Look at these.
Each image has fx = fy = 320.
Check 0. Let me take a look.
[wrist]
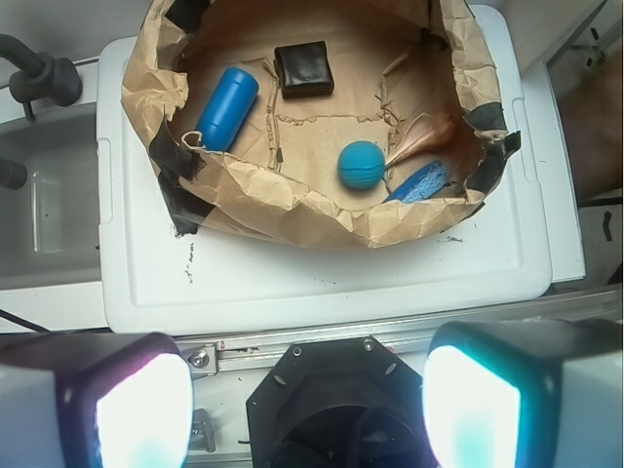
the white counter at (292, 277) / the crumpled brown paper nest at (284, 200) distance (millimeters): 121
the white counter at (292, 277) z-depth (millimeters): 300
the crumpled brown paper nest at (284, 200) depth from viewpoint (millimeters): 195
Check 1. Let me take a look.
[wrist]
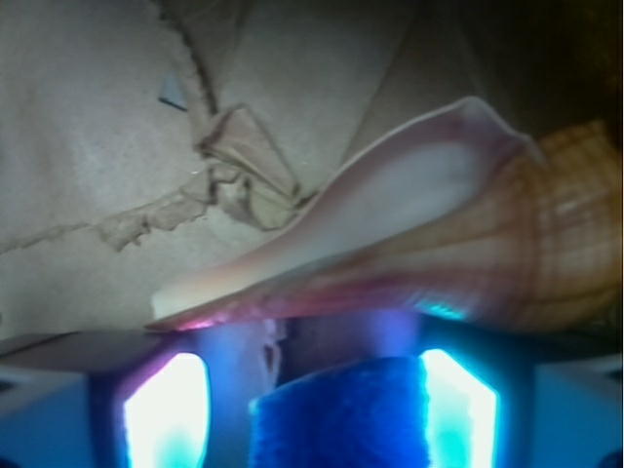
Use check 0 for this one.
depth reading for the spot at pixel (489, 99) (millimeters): 196
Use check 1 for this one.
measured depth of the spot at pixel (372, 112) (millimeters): 63
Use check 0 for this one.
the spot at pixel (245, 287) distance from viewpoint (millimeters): 300
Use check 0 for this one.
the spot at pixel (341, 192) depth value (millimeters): 300
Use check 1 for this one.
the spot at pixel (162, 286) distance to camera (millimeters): 66
